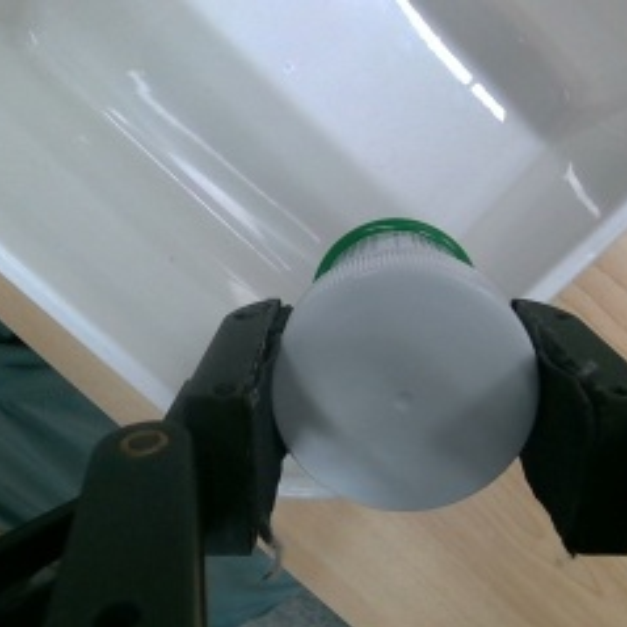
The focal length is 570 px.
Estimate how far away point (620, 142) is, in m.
0.174
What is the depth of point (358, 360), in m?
0.084
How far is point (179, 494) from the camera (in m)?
0.061
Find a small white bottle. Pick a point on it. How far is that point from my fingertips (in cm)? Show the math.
Where the fingertips would meet: pixel (395, 347), depth ≈ 11.2 cm
Small white bottle: pixel (407, 360), depth ≈ 8.3 cm
Ahead = object depth − fingertip depth = 8.3 − 11.2 = -2.9 cm
Right of the fingertips ≈ 0.0 cm
Down from the fingertips ≈ 0.0 cm
Distance = √(ahead² + right² + down²) = √((-2.9)² + 0.0² + 0.0²) = 2.9 cm
